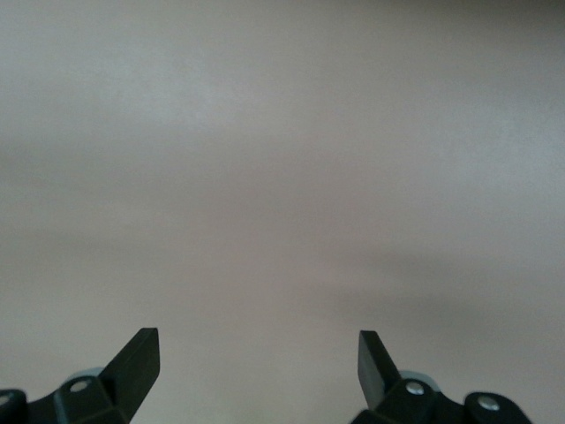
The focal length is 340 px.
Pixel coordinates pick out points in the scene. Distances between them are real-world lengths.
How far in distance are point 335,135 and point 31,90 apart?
1.641 feet

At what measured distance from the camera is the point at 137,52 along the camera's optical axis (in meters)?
0.53

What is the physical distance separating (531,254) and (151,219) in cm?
63.7

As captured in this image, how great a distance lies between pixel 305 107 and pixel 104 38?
1.099 ft

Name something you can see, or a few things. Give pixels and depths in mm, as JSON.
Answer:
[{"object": "table", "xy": [259, 344], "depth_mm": 610}]

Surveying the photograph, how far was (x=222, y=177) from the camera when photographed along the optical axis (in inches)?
22.12

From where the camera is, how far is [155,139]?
0.56 metres

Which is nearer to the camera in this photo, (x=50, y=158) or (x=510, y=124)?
(x=510, y=124)

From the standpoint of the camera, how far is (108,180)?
0.57 meters

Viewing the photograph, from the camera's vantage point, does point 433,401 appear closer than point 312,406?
Yes

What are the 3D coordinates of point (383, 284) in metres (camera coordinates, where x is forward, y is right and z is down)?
(0.580, 0.168, 0.122)

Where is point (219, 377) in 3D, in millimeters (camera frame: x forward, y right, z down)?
(626, -120, 302)

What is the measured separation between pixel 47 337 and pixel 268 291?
0.43 meters

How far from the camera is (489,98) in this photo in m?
0.52

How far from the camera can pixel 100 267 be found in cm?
59.9

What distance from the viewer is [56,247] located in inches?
23.47

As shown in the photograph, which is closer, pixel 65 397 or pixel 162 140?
pixel 65 397

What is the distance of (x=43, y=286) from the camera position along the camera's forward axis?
610mm
